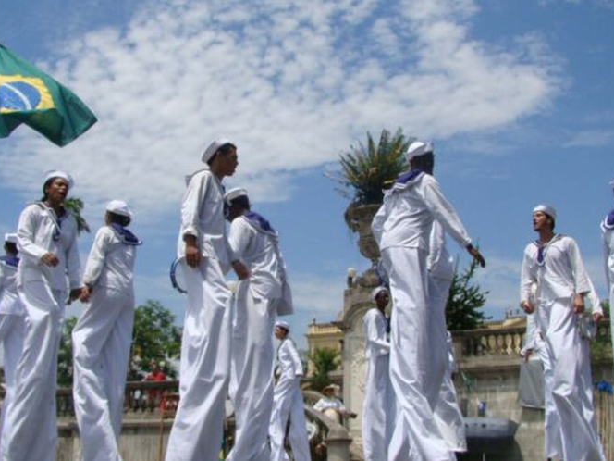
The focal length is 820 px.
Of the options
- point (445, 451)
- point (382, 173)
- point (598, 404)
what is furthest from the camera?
point (382, 173)

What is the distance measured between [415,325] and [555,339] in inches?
83.3

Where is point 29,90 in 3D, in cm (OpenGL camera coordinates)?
(-297, 150, -877)

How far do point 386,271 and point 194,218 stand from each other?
1.89 m

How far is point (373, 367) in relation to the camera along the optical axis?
1021cm

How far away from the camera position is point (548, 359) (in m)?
8.27

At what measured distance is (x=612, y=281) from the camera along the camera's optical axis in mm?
7529

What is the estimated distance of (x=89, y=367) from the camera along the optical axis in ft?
22.9

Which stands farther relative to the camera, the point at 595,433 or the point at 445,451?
the point at 595,433

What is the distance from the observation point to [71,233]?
7380 mm

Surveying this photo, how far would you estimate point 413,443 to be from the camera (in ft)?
19.2

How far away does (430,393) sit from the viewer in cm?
617

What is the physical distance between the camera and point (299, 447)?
38.4 ft

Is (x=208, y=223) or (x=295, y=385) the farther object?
(x=295, y=385)

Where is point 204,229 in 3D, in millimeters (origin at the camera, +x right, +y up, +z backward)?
(-704, 10, -5658)

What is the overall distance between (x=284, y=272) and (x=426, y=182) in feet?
6.90

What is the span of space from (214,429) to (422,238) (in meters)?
2.37

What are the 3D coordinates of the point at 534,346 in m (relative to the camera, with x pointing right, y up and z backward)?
(2.69, -1.37, -9.70)

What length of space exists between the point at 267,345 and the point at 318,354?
53666 millimetres

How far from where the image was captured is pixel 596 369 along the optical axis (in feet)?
55.6

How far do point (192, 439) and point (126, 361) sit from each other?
8.52ft

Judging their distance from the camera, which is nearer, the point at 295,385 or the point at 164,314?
the point at 295,385

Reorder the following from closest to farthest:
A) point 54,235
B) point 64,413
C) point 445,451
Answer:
point 445,451 < point 54,235 < point 64,413
